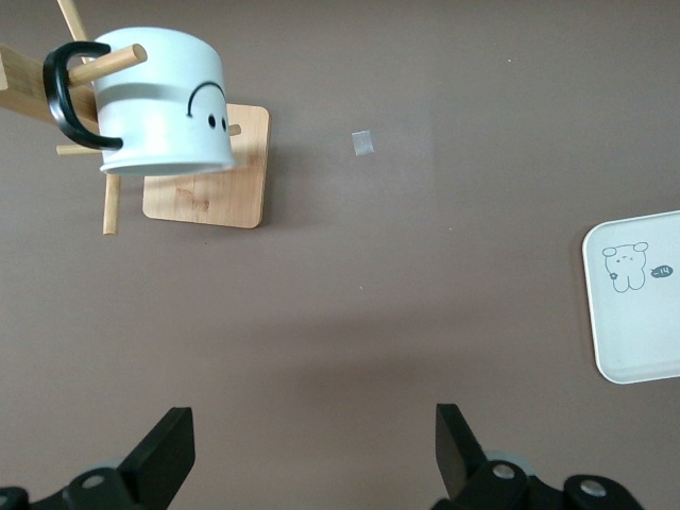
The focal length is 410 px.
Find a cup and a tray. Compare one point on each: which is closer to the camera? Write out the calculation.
Cup: at (162, 106), depth ≈ 26.1 cm
Tray: at (631, 255), depth ≈ 54.1 cm
Comparison: 26.1 < 54.1
Closer to the camera: cup
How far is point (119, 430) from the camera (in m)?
0.59
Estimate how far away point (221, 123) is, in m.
0.29
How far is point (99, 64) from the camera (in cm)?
22.9
